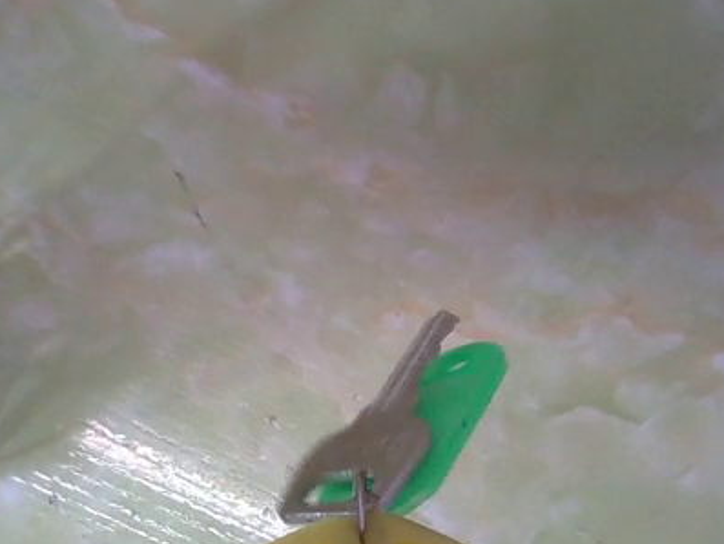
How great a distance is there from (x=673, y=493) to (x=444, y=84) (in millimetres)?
139

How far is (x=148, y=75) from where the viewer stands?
208 millimetres

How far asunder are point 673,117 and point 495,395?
95 mm

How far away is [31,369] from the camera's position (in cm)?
21.6

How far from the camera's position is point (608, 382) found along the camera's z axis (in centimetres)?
21.0

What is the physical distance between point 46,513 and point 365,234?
132 millimetres

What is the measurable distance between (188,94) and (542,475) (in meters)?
0.154

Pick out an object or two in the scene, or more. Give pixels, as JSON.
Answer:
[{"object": "green-tagged key", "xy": [400, 422]}]

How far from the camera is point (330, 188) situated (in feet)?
0.685

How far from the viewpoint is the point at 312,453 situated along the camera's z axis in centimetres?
21.6

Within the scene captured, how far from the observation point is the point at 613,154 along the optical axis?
0.205 m

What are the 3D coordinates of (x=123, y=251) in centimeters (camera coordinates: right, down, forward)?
(-7.2, -0.6, 21.2)

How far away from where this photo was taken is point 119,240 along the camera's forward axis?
0.212 meters

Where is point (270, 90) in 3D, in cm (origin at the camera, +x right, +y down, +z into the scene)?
(-2.7, -5.3, 20.7)

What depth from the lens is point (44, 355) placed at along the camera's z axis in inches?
8.48
